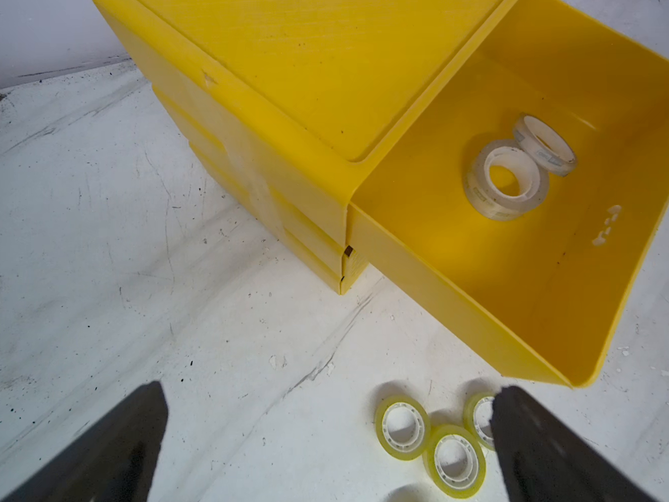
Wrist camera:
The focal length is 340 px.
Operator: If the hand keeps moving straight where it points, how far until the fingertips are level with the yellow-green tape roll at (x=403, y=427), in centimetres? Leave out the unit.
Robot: 12.9
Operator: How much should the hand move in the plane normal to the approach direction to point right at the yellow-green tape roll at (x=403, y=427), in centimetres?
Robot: right by 6.3, then down by 21.3
